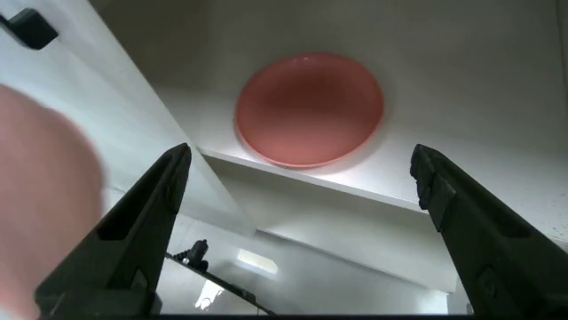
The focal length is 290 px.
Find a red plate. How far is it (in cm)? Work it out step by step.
Position in the image: (311, 107)
Edge pixels: (236, 126), (382, 95)
Span in the image = √((382 − 236)² + (126 − 95)²) = 149 px
Actual span ≈ 16.2 cm
Depth = focal length × actual span / span in the image = 290 × 16.2 / 149 = 31.5 cm
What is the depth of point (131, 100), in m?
0.26
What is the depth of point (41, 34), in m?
0.20
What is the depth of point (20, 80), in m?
0.28
